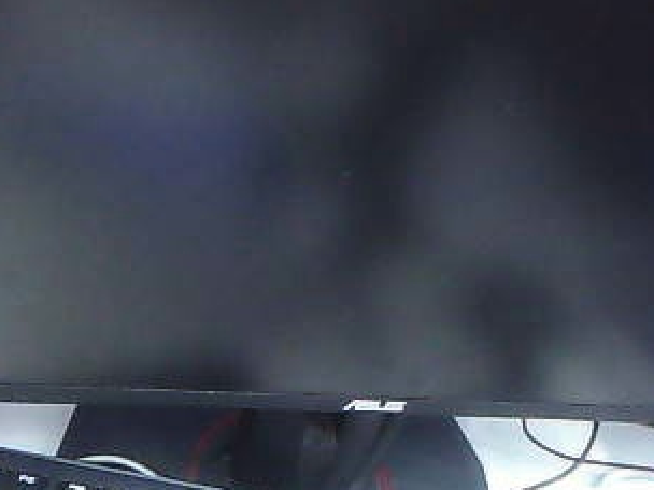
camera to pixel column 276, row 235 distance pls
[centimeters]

approx. 38.6 cm

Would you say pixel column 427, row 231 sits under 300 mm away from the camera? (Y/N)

N

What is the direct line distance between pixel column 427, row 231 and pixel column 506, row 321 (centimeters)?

approx. 7.4 cm

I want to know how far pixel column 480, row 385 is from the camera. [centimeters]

approx. 47.2 cm

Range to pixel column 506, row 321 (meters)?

approx. 0.443 m

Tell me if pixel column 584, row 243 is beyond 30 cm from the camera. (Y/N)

Y

